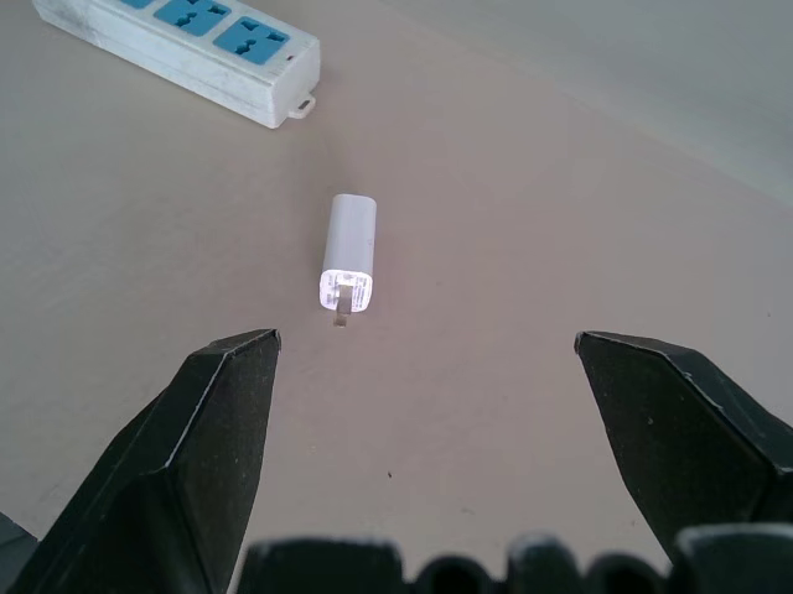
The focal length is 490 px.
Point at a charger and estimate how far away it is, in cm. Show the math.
Location: (348, 255)
Endpoints: (341, 324), (356, 194)
Apparent size = sqrt((356 - 341)^2 + (324 - 194)^2) = 131 px
Actual size ≈ 7.0 cm
Distance from the camera = focal length * actual size / apparent size = 490 * 7.0 / 131 = 26.2 cm
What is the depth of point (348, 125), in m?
0.329
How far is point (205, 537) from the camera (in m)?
0.065
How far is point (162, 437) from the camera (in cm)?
6.2
